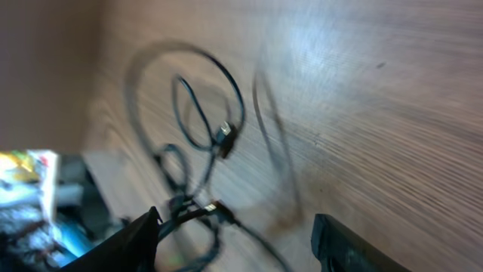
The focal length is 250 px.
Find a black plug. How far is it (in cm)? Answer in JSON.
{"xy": [227, 134], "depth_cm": 31.2}
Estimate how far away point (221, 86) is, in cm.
31.9
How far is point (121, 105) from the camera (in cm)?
56.4
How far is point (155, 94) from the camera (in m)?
0.45
